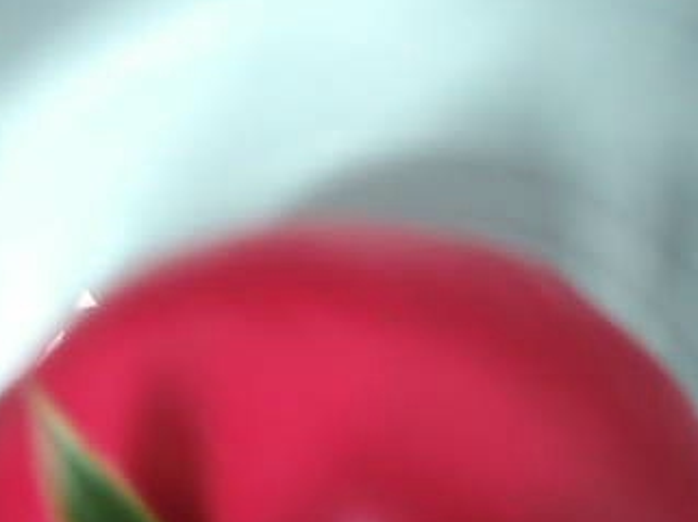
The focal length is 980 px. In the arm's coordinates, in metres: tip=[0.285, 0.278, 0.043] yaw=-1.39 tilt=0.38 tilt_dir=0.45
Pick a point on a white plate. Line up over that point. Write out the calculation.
White plate: at (586, 35)
Where the gripper would land: (357, 484)
Offset right in the image ≈ 0.029 m
Offset up in the image ≈ 0.057 m
Image right, in the arm's axes = (cos(yaw), sin(yaw)) = (cos(-1.39), sin(-1.39)) = (0.180, -0.984)
Image up, in the arm's axes = (-sin(yaw), cos(yaw)) = (0.984, 0.180)
Move = offset right × image right + offset up × image up = 0.029 × (0.180, -0.984) + 0.057 × (0.984, 0.180) = (0.061, -0.018) m
Target = tip + move = (0.285, 0.278) + (0.061, -0.018) = (0.346, 0.260) m
Distance to move = √(0.061² + (-0.018)²) = 0.064 m
Lined up before moving (within 0.02 m)? 0.064 ≥ 0.02, so no
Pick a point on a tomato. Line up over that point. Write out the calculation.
Tomato: at (451, 507)
Where the gripper would land: (357, 484)
Offset right in the image ≈ 0.012 m
Offset up in the image ≈ 0.011 m, ignoring height (the point only appears below the landing spot because of the viewpoint)
Image right, in the arm's axes = (cos(yaw), sin(yaw)) = (cos(-1.39), sin(-1.39)) = (0.180, -0.984)
Image up, in the arm's axes = (-sin(yaw), cos(yaw)) = (0.984, 0.180)
Move = offset right × image right + offset up × image up = 0.012 × (0.180, -0.984) + 0.011 × (0.984, 0.180) = (0.013, -0.010) m
Target = tip + move = (0.285, 0.278) + (0.013, -0.010) = (0.298, 0.268) m
Distance to move = √(0.013² + (-0.010)²) = 0.016 m
Lined up before moving (within 0.02 m)? 0.016 < 0.02, so yes
